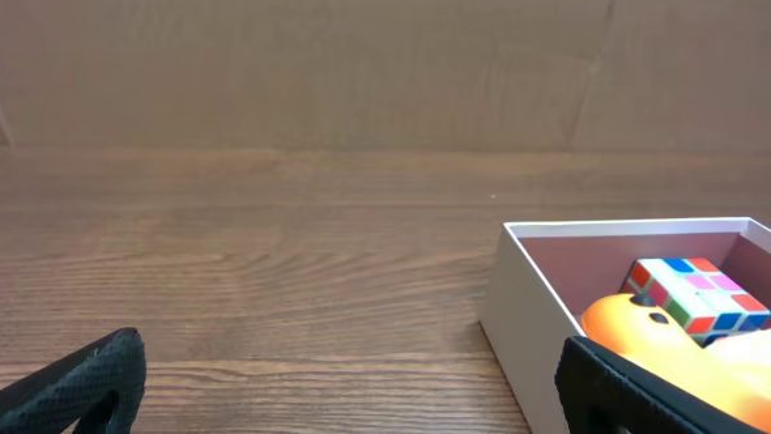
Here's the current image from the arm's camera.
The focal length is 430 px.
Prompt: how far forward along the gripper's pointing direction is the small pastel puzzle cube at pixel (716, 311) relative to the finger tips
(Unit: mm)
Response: The gripper's remaining advance to be level with the small pastel puzzle cube at pixel (716, 311) is 141 millimetres.

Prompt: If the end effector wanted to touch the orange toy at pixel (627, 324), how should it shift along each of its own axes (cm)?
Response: The TCP reaches the orange toy at pixel (627, 324) after a tool-frame translation of 16.1 centimetres to the right, 10.3 centimetres down and 12.0 centimetres forward.

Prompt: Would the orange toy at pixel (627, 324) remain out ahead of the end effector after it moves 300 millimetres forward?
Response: no

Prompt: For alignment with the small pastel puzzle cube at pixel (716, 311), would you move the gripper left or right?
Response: The small pastel puzzle cube at pixel (716, 311) is positioned to the gripper's right.

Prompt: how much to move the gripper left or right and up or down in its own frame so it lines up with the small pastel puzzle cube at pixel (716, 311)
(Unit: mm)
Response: The sideways and vertical offset from the gripper's axis to the small pastel puzzle cube at pixel (716, 311) is 234 millimetres to the right and 112 millimetres down.

